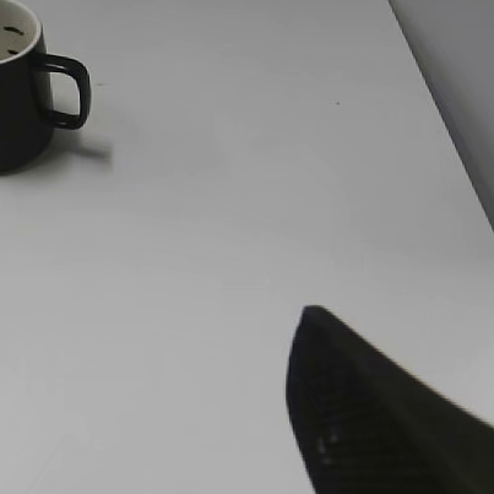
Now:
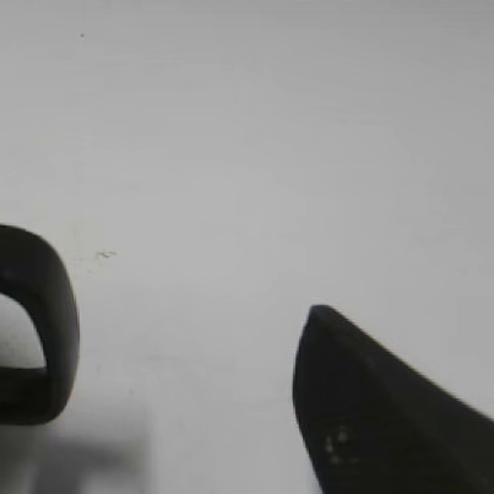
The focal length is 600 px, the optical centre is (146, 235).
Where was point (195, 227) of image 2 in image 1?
[138, 79]
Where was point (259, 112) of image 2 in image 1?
[176, 30]
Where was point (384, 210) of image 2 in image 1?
[221, 76]
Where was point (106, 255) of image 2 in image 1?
[99, 87]
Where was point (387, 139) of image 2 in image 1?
[234, 46]
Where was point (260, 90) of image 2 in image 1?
[179, 19]
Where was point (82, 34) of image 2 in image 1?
out of view
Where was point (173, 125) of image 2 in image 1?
[134, 34]
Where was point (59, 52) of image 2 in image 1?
out of view
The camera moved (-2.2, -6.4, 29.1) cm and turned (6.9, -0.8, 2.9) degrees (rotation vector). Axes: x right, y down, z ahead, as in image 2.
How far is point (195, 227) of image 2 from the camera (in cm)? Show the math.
Same point in image 1: (138, 79)
Lens distortion: small
Corrected for the turn = (138, 79) rotated by (-6.9, 0.8, -2.9) degrees = (141, 155)
Shift in y = 155 − 227 = -72 px
Pixels from centre = 155 − 235 = -80 px
Depth = (focal length × move down − pixels from centre × move ahead) / shift = (600 × (-6.4) − (-80) × 29.1) / (-72) = (-3840 − (-2328)) / (-72) = -1512 / (-72) = 21.0 cm
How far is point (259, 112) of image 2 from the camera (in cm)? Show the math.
Same point in image 1: (176, 30)
Lens distortion: small
Corrected for the turn = (176, 30) rotated by (-6.9, 0.8, -2.9) degrees = (175, 106)
Shift in x = 175 − 259 = -84 px
Pixels from centre = 175 − 146 = 29 px
Depth = (focal length × move right − pixels from centre × move ahead) / shift = (600 × (-2.2) − 29 × 29.1) / (-84) = (-1320 − 843.9) / (-84) = -2163.9 / (-84) = 25.8 cm
